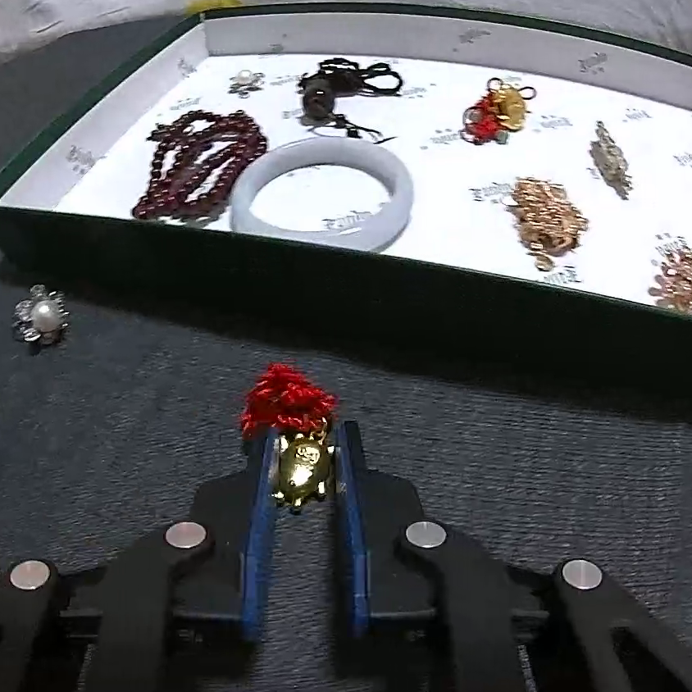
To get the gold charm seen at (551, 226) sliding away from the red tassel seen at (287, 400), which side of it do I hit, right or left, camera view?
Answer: left
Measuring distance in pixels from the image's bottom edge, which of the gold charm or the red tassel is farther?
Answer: the gold charm
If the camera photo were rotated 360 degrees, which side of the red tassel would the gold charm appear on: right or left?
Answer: right
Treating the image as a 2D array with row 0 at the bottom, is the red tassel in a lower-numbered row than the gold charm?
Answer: yes
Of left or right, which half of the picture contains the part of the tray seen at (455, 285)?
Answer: right
